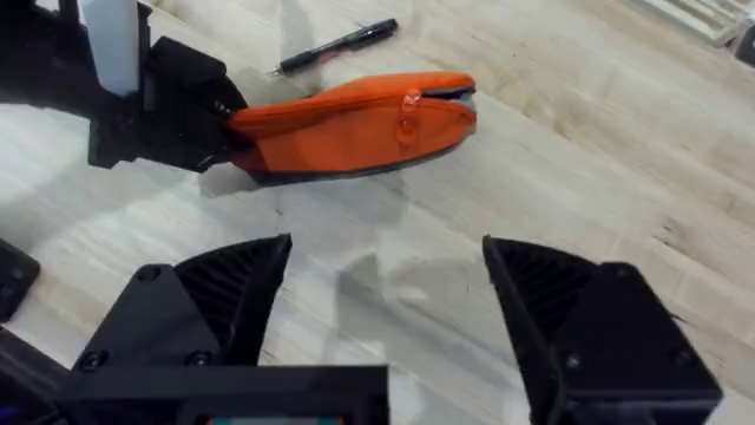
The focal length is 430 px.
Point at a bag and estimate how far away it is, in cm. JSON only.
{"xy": [353, 124], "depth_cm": 36.1}
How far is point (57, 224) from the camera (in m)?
0.441
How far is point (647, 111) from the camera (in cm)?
43.8
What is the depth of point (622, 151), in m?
0.435
